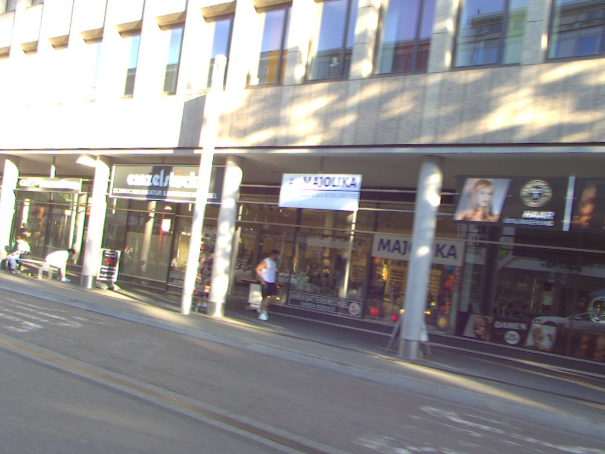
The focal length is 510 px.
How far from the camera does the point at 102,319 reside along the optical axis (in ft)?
34.4

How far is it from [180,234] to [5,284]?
5821 mm

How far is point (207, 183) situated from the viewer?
12.3m

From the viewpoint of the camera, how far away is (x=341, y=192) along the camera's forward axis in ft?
36.2

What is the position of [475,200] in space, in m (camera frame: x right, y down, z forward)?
(3.23, -0.47, 9.44)

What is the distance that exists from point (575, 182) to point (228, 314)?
902cm

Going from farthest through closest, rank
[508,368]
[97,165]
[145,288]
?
[145,288] → [97,165] → [508,368]

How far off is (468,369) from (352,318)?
5.05 m

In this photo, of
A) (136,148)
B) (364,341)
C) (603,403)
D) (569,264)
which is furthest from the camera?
(569,264)

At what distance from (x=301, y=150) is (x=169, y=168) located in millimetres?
4395

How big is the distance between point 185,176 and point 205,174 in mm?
1683

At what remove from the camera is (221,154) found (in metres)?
12.7

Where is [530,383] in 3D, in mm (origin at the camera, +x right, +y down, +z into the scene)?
(3956, 2603, 8495)

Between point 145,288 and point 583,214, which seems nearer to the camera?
point 583,214

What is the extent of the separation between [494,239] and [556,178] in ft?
19.3

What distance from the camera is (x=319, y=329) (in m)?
12.8

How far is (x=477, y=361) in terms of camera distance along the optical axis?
34.5 ft

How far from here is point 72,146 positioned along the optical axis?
1590 cm

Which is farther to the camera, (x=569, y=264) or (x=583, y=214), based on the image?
(x=569, y=264)

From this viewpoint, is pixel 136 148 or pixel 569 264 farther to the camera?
pixel 569 264

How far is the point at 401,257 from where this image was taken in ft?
44.0

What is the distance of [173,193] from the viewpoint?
1388 cm

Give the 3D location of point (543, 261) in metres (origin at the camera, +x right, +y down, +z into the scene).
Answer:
(8.25, 1.14, 17.07)
